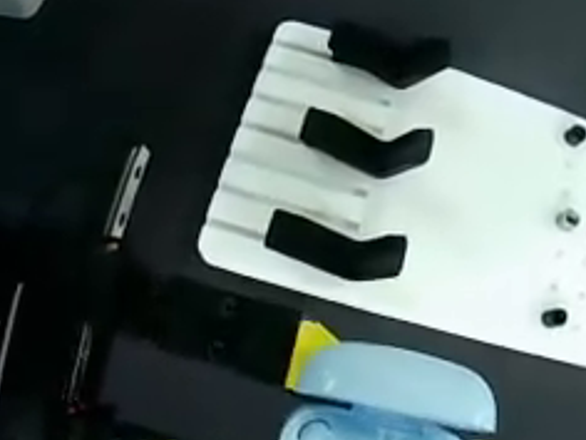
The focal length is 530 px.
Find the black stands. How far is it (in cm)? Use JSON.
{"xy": [338, 242], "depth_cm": 25.8}
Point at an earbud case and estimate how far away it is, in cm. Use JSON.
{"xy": [376, 431], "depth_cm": 12.3}
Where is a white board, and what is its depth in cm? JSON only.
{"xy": [574, 220], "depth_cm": 28.9}
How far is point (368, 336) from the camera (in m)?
0.275
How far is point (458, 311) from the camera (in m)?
0.278
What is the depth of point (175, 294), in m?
0.137
